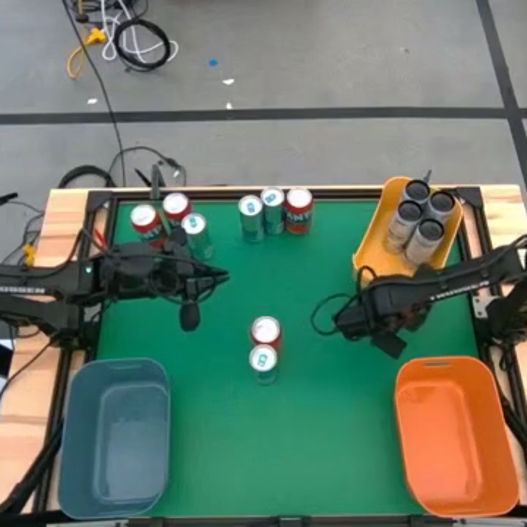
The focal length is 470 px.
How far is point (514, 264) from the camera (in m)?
0.657
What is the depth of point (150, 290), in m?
0.811
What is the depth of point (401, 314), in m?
0.732
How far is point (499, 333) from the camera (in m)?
0.912
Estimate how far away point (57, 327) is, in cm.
88.5
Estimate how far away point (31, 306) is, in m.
0.863
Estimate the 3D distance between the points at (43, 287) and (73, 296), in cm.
4.8
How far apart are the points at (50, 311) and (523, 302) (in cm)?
85.9
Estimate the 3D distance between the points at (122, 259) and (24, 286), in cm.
16.1
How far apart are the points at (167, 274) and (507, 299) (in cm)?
62.0
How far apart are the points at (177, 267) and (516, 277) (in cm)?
51.6
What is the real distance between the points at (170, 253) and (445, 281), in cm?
44.7
